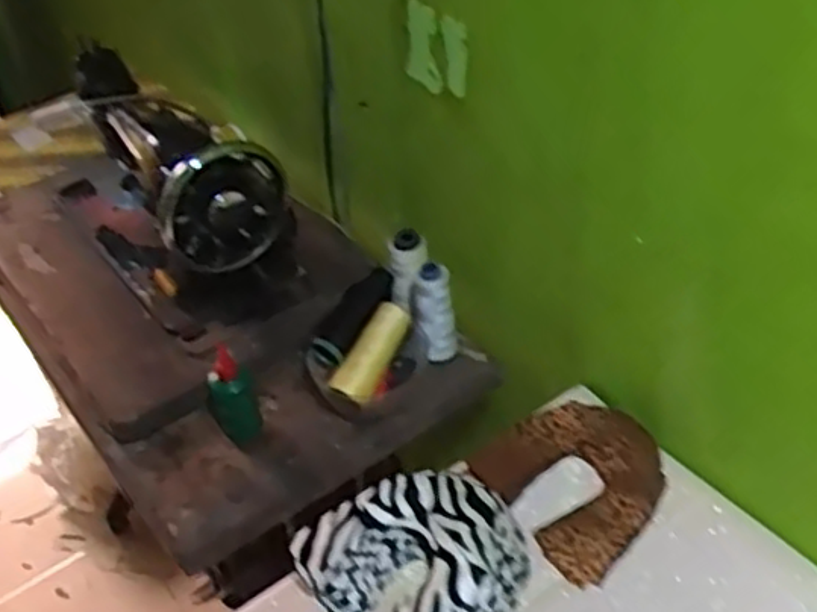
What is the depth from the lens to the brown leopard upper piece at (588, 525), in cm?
85.0
